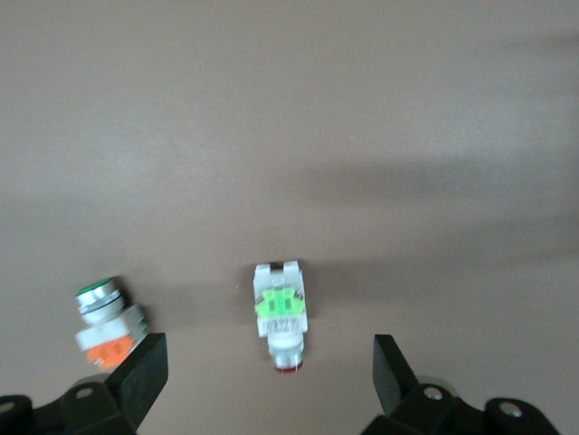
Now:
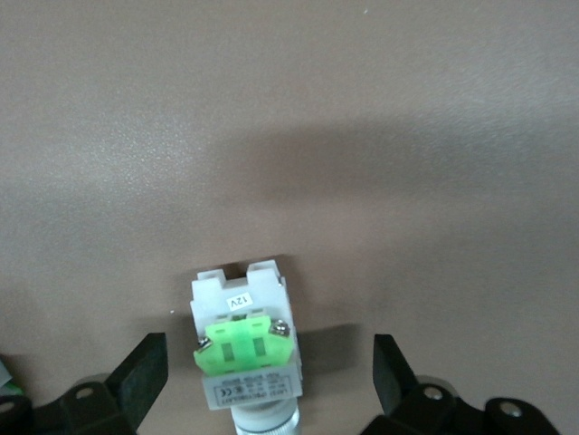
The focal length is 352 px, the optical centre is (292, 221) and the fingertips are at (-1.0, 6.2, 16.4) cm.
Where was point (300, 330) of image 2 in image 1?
[307, 301]
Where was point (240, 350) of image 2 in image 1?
[278, 305]
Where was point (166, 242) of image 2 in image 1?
[237, 245]
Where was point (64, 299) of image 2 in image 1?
[176, 276]
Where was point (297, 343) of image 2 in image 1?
[305, 305]
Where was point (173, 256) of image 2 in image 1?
[241, 255]
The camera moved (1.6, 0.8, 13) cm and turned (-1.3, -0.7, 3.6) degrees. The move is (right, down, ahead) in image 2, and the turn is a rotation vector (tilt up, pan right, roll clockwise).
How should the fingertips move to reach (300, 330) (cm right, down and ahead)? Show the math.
Same point in image 1: (307, 301)
Lens distortion: small
Without the rotation = (307, 301) rotated by (1.3, 0.7, -3.6) degrees = (316, 291)
Disparity in y = 291 − 330 = -39 px
Pixels from centre = 291 − 221 = 70 px
Depth = (focal length × move down − pixels from centre × move ahead) / disparity = (352 × 0.8 − 70 × 13) / (-39) = (281.6 − 910) / (-39) = -628.4 / (-39) = 16.1 cm
Right of the camera = (x − centre x) × depth / focal length = (300 − 292) × 16.1 / 352 = 0.4 cm
Down from the camera = (y − centre y) × depth / focal length = (330 − 221) × 16.1 / 352 = 5.0 cm
Offset = (right, down, depth) − fingertips = (0.4, 5.0, 16.1) − (-1.0, 6.2, 16.4) = (1.4, -1.2, -0.3) cm
Between the fingers? maybe
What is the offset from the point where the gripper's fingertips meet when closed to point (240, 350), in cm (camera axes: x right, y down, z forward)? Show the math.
Same point in image 1: (278, 305)
Lens distortion: small
Without the rotation = (278, 305) rotated by (1.3, 0.7, -3.6) degrees = (287, 297)
Disparity in y = 297 − 350 = -53 px
Pixels from centre = 297 − 221 = 76 px
Depth = (focal length × move down − pixels from centre × move ahead) / disparity = (352 × 0.8 − 76 × 13) / (-53) = (281.6 − 988) / (-53) = -706.4 / (-53) = 13.3 cm
Right of the camera = (x − centre x) × depth / focal length = (240 − 292) × 13.3 / 352 = -2.0 cm
Down from the camera = (y − centre y) × depth / focal length = (350 − 221) × 13.3 / 352 = 4.9 cm
Offset = (right, down, depth) − fingertips = (-2.0, 4.9, 13.3) − (-1.0, 6.2, 16.4) = (-1.0, -1.3, -3.1) cm
Between the fingers? maybe
